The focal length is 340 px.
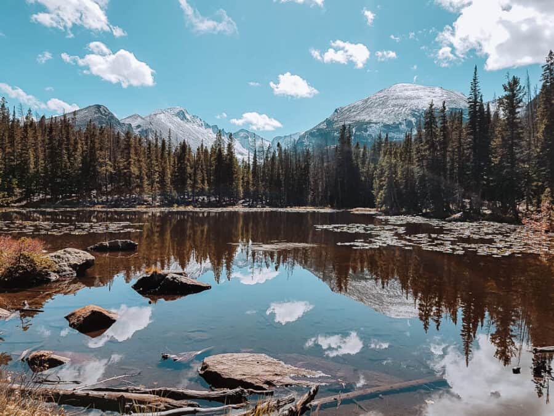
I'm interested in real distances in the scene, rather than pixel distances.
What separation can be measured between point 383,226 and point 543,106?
97.3 ft

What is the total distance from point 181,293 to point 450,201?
5890 cm

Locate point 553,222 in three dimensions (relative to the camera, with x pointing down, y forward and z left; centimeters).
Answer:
(141, 3400, -2742)

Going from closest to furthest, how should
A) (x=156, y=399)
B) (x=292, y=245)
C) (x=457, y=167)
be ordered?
(x=156, y=399)
(x=292, y=245)
(x=457, y=167)

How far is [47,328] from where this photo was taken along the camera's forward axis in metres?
10.4

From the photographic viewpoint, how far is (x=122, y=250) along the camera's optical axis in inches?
939

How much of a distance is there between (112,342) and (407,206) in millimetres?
69749

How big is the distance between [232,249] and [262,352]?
57.8 feet

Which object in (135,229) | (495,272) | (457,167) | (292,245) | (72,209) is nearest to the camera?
(495,272)

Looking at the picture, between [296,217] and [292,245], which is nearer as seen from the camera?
[292,245]

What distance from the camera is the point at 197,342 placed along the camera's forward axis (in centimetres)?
957

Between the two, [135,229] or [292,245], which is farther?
[135,229]

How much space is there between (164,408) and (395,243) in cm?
2540

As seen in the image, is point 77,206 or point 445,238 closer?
point 445,238

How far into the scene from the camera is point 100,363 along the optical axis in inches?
321

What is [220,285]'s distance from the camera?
1620cm

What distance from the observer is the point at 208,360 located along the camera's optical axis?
792 cm

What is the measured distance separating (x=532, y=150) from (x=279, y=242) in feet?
145

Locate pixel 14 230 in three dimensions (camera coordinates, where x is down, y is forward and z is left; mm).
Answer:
(2135, 32094, 24615)

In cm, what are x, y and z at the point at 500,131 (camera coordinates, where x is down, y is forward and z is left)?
(-1212, 5434, -3552)

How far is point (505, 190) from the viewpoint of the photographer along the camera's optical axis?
49531 millimetres

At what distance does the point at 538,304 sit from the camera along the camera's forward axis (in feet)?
41.5

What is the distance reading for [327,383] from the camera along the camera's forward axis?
746cm
